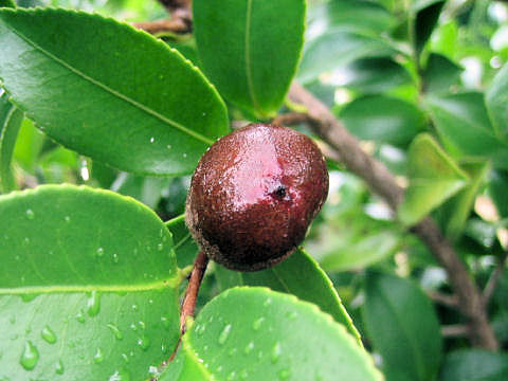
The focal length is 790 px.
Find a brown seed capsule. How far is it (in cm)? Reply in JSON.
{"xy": [256, 196], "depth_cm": 13.5}
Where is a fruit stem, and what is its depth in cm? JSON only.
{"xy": [191, 296], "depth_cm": 14.2}
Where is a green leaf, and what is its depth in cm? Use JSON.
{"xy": [295, 284], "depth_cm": 15.3}
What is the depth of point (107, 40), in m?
0.145
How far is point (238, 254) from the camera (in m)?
0.138
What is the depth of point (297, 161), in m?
0.140
